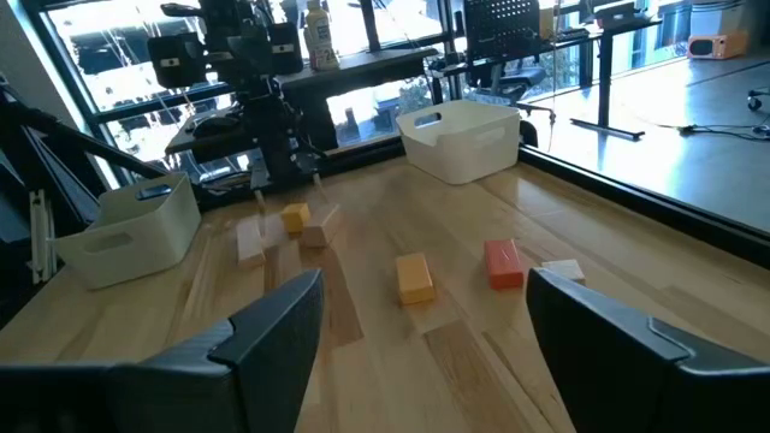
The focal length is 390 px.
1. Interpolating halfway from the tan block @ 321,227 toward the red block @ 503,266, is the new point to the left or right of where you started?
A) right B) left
A
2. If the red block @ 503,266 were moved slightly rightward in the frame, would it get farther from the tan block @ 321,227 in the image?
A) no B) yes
B
